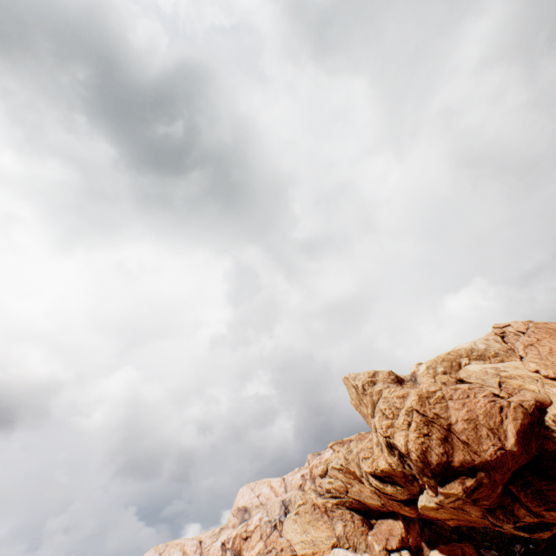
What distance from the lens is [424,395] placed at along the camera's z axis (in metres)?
47.7

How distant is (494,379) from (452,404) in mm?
11624

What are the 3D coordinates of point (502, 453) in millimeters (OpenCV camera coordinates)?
(32388, 25247, 40094)

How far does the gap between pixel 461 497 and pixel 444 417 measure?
10949mm

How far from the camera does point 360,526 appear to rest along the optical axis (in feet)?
238

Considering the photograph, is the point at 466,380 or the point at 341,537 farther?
the point at 341,537

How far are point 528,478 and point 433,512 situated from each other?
2480cm

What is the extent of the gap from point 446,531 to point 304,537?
37196 millimetres

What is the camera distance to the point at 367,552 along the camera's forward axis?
234 feet

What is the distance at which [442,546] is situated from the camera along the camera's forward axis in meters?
63.6

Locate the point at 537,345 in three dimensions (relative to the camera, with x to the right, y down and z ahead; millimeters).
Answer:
(48390, 12563, 51875)

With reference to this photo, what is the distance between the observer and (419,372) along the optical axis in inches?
2409

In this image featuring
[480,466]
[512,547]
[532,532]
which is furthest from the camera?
[512,547]

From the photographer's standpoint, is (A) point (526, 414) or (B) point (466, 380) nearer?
(A) point (526, 414)

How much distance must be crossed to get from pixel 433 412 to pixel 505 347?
98.9ft

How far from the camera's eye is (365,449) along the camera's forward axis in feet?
227

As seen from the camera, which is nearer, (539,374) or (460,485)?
(460,485)

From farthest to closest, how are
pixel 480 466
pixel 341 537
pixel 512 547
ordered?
pixel 341 537 → pixel 512 547 → pixel 480 466

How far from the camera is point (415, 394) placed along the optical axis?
47.8 metres

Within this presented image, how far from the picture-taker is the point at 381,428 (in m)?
49.9

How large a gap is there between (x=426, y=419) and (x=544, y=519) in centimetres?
2214

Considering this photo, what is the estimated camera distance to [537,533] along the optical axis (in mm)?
44031

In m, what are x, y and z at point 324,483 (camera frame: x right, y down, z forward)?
(13.24, 58.52, 79.19)
